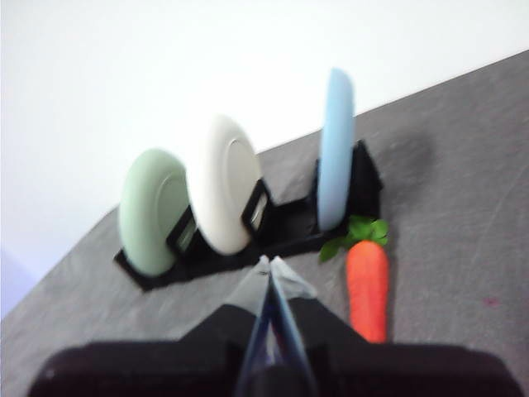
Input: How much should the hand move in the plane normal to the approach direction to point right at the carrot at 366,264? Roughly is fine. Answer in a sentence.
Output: It's 4 inches to the right and 5 inches down.
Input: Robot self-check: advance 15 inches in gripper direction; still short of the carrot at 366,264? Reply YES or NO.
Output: NO
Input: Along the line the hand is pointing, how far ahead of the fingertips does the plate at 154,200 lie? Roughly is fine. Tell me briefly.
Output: 15 inches or so.
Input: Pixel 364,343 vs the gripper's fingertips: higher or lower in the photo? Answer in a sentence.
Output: Pixel 364,343 is lower in the photo.
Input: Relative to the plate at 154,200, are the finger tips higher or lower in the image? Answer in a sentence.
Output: In the image, the finger tips appear lower than the plate at 154,200.
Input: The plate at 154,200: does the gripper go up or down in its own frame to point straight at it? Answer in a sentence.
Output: To aim directly at the plate at 154,200, the end effector must shift, in its own frame, down.
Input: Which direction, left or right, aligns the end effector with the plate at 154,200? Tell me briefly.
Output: Left, that's it.
